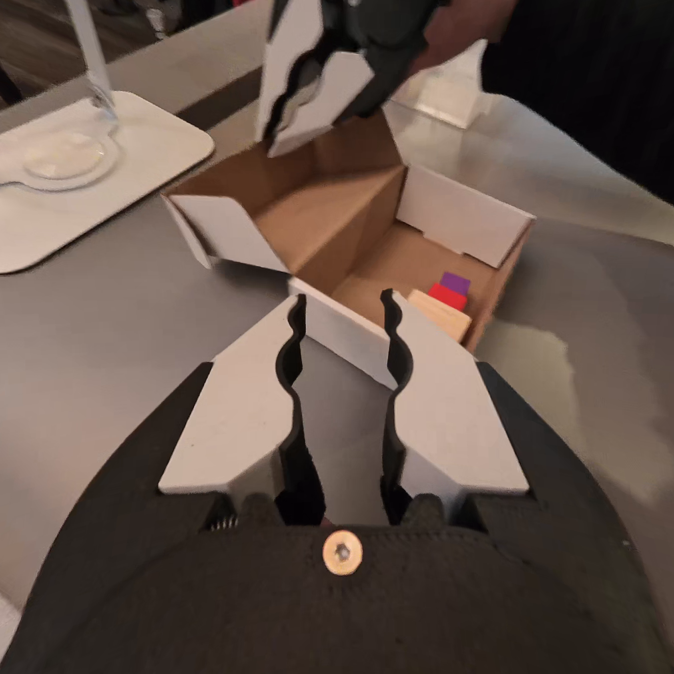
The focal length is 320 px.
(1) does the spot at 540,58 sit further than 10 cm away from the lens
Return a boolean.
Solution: True
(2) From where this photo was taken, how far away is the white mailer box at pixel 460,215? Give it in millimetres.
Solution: 258 mm.
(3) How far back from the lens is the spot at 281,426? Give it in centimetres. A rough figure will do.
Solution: 7 cm.
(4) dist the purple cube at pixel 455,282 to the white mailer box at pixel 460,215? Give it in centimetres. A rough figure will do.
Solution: 7 cm.
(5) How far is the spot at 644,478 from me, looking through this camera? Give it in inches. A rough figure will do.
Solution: 8 in.
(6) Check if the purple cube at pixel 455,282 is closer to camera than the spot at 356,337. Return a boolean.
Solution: False
